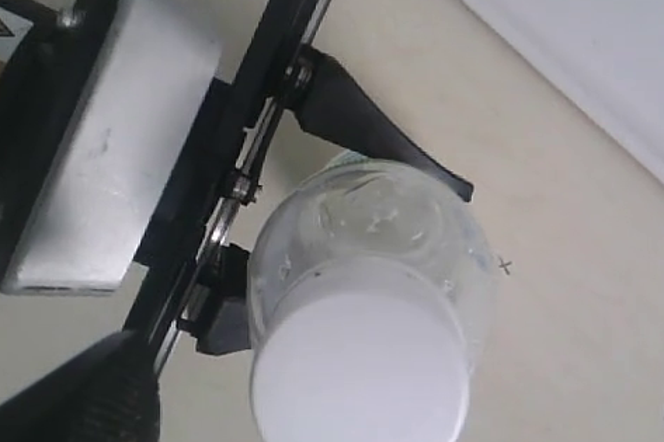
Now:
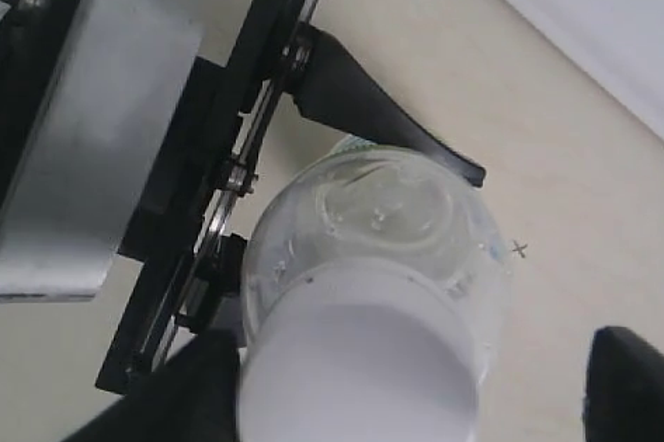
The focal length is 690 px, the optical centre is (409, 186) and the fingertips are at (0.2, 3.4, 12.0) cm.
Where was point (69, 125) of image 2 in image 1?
[100, 132]
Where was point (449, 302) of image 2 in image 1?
[443, 298]
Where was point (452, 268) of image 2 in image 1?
[443, 276]
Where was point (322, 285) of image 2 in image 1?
[327, 278]
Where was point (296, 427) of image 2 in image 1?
[303, 403]
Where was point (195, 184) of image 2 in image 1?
[204, 192]
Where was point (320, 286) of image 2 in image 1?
[326, 280]
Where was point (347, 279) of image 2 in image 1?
[350, 273]
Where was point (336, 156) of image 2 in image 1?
[335, 168]
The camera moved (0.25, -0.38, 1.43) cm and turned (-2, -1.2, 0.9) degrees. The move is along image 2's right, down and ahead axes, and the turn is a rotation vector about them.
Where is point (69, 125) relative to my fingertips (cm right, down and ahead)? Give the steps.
In image 1: (100, 132)
Lens distortion: small
Without the rotation = (100, 132) rotated by (2, 1.2, -0.9) degrees = (115, 113)
Disparity in x = 115 − 69 = 46 px
Pixels from centre = 115 − 409 = -294 px
Depth = (focal length × move right − pixels from centre × move ahead) / disparity = (690 × 0.25 − (-294) × 1.43) / 46 = (172.5 − (-420.42)) / 46 = 592.92 / 46 = 12.9 cm
Right of the camera = (x − centre x) × depth / focal length = (69 − 409) × 12.9 / 690 = -6.4 cm
Down from the camera = (y − centre y) × depth / focal length = (125 − 186) × 12.9 / 690 = -1.1 cm
From the fingertips = (right, down, depth) − fingertips = (-6.4, -1.1, 12.9) − (0.2, 3.4, 12.0) = (-6.6, -4.5, 0.9) cm
Is that point where the fingertips would close? no
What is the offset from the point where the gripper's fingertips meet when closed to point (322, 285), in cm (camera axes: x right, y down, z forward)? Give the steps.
In image 1: (327, 278)
Lens distortion: small
Without the rotation = (327, 278) rotated by (2, 1.2, -0.9) degrees = (343, 255)
Disparity in y = 255 − 285 = -30 px
Pixels from centre = 255 − 186 = 69 px
Depth = (focal length × move down − pixels from centre × move ahead) / disparity = (690 × (-0.38) − 69 × 1.43) / (-30) = (-262.2 − 98.67) / (-30) = -360.87 / (-30) = 12.0 cm
Right of the camera = (x − centre x) × depth / focal length = (322 − 409) × 12.0 / 690 = -1.5 cm
Down from the camera = (y − centre y) × depth / focal length = (285 − 186) × 12.0 / 690 = 1.7 cm
From the fingertips = (right, down, depth) − fingertips = (-1.5, 1.7, 12.0) − (0.2, 3.4, 12.0) = (-1.7, -1.7, 0.0) cm
Is that point where the fingertips would close? maybe
